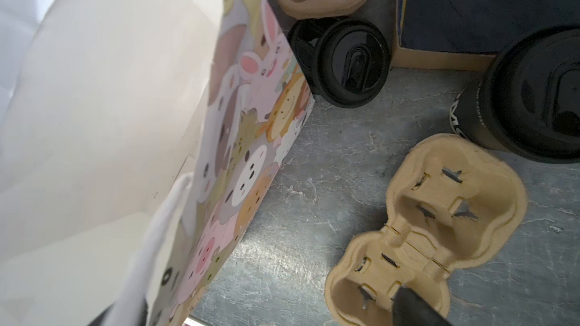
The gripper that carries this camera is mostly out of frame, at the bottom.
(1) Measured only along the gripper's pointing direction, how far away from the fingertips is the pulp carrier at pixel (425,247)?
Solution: 135 mm
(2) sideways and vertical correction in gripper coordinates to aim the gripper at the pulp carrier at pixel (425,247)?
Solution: Right: 153 mm, down: 106 mm
